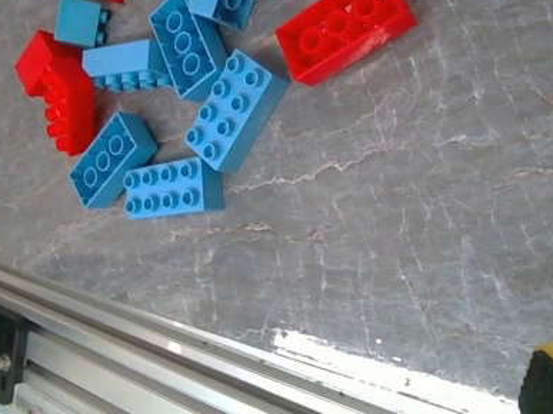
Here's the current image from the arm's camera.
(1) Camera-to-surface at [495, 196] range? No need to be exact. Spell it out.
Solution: two hundred fifty-four millimetres
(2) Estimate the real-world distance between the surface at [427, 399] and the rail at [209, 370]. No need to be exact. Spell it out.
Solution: one hundred thirty-four millimetres
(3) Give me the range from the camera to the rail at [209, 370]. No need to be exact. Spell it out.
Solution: three hundred forty-six millimetres
